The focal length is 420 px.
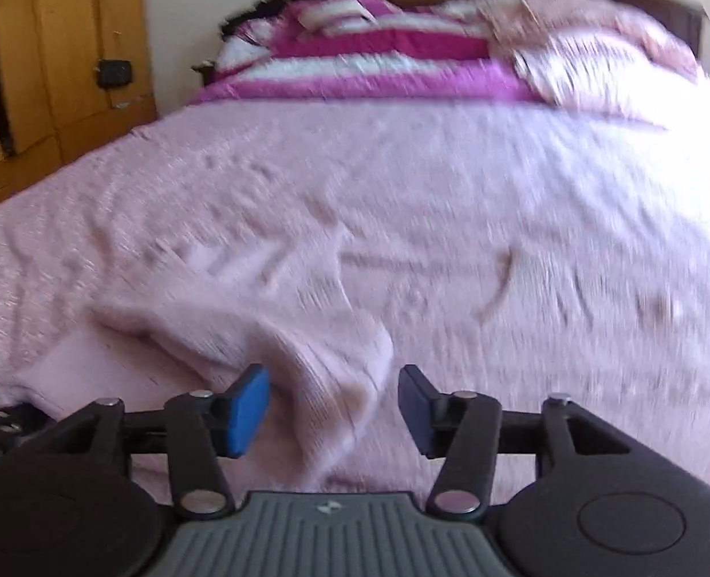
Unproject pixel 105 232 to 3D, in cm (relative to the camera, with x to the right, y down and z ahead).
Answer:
(-28.0, -6.2, 42.3)

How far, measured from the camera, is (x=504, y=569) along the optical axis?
45 millimetres

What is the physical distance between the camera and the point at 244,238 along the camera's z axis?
15.69 inches

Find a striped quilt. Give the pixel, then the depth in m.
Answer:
[362, 62], 1.343 m

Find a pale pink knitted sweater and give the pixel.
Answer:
(241, 333)

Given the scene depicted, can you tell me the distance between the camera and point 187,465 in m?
0.066

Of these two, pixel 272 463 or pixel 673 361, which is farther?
pixel 673 361

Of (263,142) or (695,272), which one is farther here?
(263,142)

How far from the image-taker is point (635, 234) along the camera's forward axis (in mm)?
398

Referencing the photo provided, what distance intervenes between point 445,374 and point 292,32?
1.866 meters

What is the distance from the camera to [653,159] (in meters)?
0.682

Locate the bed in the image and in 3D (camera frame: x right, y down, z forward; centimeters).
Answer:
(447, 190), at (10.9, -11.4, 48.7)

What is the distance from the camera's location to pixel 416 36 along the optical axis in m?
1.363

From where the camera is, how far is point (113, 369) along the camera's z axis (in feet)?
0.663

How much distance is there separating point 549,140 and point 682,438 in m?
0.672

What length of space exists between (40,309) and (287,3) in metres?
2.045

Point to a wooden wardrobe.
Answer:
[18,48]

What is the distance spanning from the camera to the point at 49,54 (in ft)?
4.908

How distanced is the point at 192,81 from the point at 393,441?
264.7 centimetres

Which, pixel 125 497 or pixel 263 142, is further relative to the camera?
pixel 263 142

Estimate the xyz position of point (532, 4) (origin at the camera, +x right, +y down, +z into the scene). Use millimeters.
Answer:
(651, -1001, 1190)
